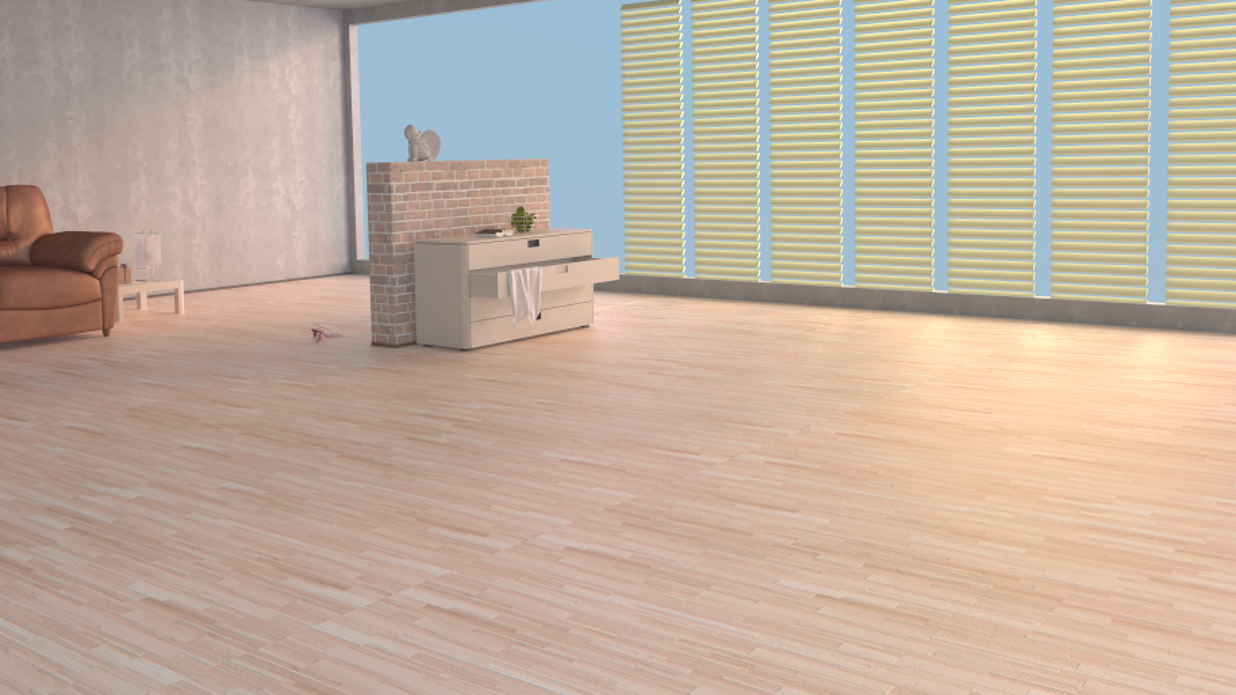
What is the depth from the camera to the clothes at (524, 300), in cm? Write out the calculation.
Edge pixels: (523, 268), (530, 324)
True size parallel to the image plane ~ 31.4 cm
Apparent size = sqrt((530 - 523)**2 + (324 - 268)**2) = 56 px
Focal length ~ 1200 px
Distance from the camera = focal length * true size / apparent size = 1200 * 31.4 / 56 = 672.9 cm
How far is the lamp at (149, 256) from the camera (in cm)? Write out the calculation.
Edge pixels: (147, 232), (148, 280)
True size parallel to the image plane ~ 34.9 cm
Apparent size = sqrt((148 - 147)**2 + (280 - 232)**2) = 48 px
Distance from the camera = focal length * true size / apparent size = 1200 * 34.9 / 48 = 872.5 cm
